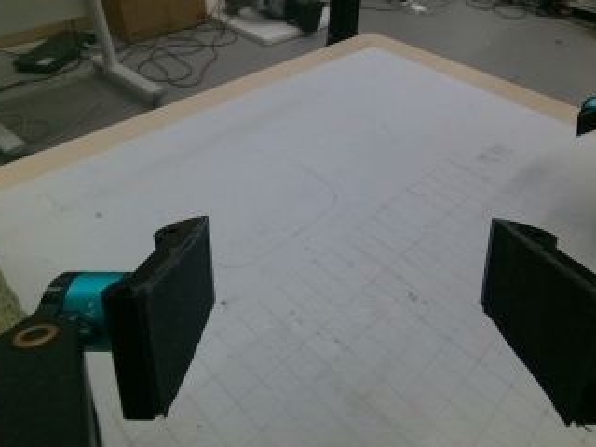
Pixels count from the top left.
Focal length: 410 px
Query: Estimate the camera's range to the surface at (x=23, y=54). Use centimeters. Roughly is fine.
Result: 196 centimeters
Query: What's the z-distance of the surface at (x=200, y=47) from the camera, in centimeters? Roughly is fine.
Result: 221 centimeters
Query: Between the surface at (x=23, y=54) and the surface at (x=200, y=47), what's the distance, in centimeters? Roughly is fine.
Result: 84 centimeters
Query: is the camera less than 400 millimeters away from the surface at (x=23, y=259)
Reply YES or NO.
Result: YES
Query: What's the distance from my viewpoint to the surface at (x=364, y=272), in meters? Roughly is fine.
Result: 0.33 meters
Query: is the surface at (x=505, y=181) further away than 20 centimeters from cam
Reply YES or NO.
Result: YES
